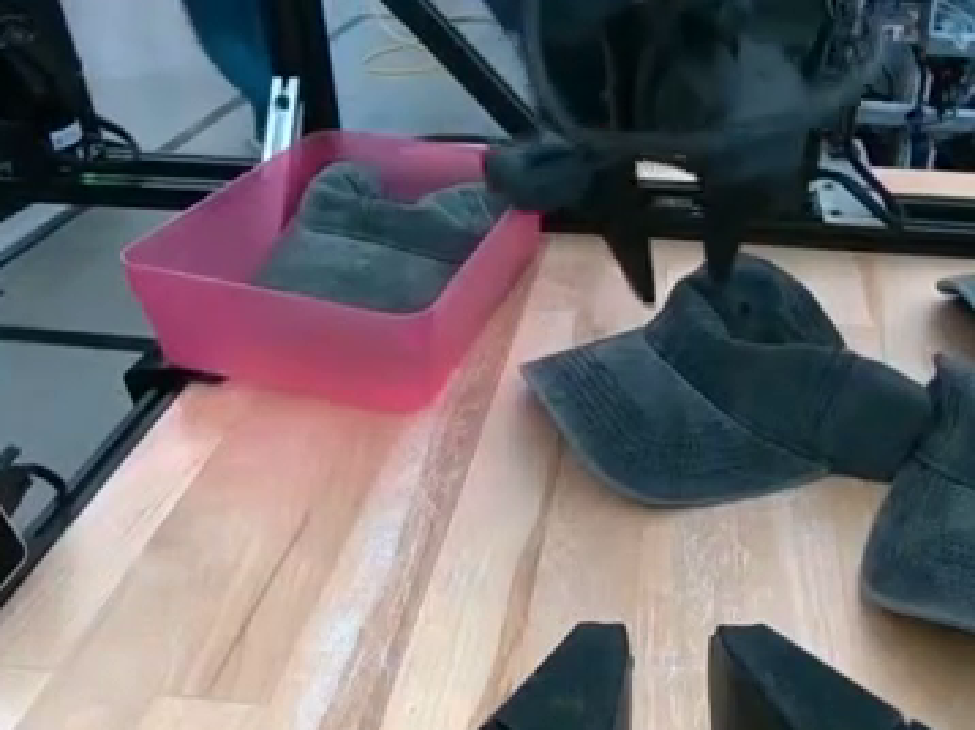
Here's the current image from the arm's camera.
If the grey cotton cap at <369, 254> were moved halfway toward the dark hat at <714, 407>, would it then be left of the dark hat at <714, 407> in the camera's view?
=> Yes.
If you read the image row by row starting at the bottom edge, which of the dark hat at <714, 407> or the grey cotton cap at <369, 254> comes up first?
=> The dark hat.
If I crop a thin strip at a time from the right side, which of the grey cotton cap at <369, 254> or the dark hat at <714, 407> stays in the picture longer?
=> The grey cotton cap.
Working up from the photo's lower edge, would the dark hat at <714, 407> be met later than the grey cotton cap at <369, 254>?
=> No.
